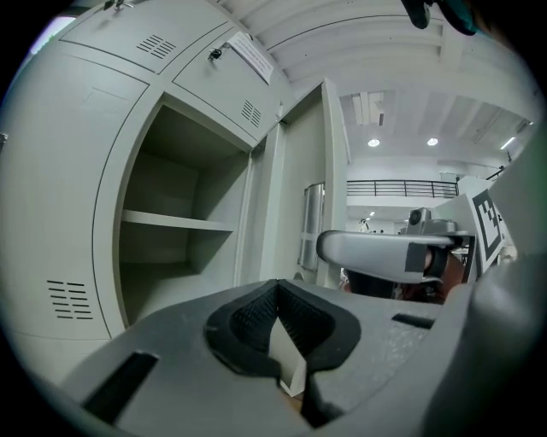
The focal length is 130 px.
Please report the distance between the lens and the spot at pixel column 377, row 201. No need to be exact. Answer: 466 centimeters
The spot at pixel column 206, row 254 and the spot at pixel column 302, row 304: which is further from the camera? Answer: The spot at pixel column 206, row 254
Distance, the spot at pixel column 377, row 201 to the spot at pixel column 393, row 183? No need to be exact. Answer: 115 centimeters
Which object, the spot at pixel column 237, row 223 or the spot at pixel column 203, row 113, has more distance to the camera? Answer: The spot at pixel column 237, row 223
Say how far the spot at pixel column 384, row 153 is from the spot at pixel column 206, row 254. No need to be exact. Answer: 680 centimeters
